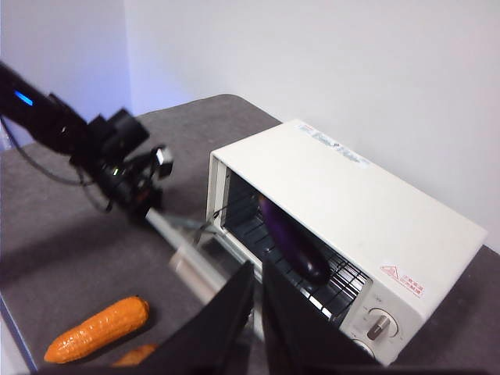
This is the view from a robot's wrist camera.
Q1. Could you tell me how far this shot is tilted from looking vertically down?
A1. 50 deg

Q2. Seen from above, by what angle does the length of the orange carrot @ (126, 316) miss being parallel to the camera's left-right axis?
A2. 37 deg

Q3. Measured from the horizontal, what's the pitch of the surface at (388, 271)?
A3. 1 deg

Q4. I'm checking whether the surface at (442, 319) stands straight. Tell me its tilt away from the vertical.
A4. 90 deg

